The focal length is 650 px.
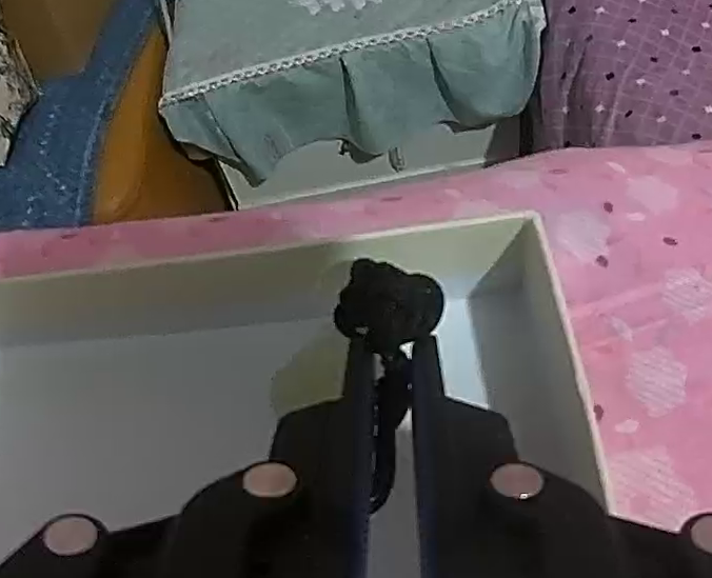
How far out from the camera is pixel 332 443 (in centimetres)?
8.7

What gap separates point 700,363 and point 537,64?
0.63 m

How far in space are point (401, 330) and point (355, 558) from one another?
6.0cm

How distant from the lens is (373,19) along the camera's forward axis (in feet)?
2.34

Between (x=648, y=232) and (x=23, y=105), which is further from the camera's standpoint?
(x=23, y=105)

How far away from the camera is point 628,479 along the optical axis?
13.7cm

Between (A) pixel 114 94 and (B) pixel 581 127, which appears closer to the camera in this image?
(B) pixel 581 127

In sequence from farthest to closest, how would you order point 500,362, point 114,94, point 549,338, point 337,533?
point 114,94, point 500,362, point 549,338, point 337,533

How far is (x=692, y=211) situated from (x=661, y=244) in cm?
1.7

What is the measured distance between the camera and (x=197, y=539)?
67 mm

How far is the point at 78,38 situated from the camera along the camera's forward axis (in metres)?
0.75

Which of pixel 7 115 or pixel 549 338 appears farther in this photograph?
pixel 7 115

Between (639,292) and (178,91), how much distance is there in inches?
25.74

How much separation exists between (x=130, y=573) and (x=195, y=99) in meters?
0.70

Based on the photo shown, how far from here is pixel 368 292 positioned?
5.13 inches

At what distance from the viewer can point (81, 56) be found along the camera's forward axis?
2.487 feet

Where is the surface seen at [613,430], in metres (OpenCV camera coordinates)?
(0.060, 0.035, 0.143)

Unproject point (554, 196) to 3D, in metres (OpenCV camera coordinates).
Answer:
(0.058, -0.026, 0.183)

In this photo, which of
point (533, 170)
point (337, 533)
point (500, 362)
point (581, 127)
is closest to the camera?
point (337, 533)

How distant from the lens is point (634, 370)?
0.15 meters

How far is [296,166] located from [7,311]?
68.7 centimetres

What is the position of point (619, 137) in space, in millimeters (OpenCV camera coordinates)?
(249, -138, 564)

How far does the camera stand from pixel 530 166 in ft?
0.65
